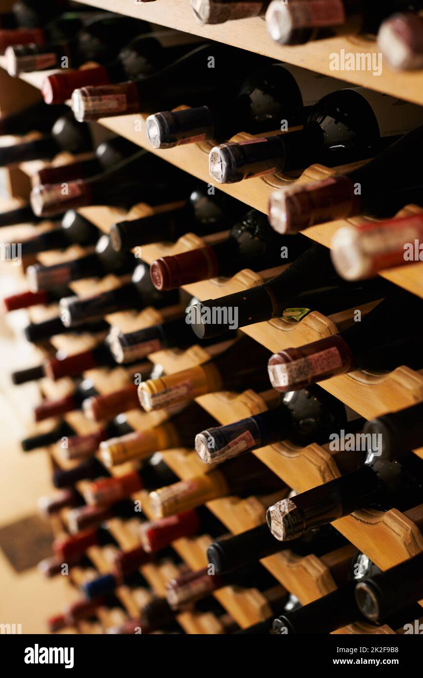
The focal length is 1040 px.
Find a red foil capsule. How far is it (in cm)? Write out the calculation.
Location: (309, 363)
Edge pixels: (269, 376), (350, 350)
Size in pixels = √((350 - 269)² + (376 - 350)²) = 85 px
Actual size ≈ 5.9 cm
Distance = focal length · actual size / size in pixels = 1040 · 5.9 / 85 = 72.2 cm
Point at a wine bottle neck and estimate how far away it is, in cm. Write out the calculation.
Location: (323, 504)
Edge pixels: (270, 528), (378, 479)
Size in pixels = √((378 - 270)² + (528 - 479)²) = 119 px
Actual size ≈ 8.8 cm
Distance = focal length · actual size / size in pixels = 1040 · 8.8 / 119 = 76.9 cm
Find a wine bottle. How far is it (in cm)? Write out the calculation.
Location: (287, 296)
Edge pixels: (189, 318), (388, 284)
Size in pixels = √((388 - 189)² + (318 - 284)²) = 202 px
Actual size ≈ 15.7 cm
Distance = focal length · actual size / size in pixels = 1040 · 15.7 / 202 = 80.8 cm
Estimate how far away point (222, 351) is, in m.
0.956
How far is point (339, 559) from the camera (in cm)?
88.6
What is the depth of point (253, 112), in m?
0.849
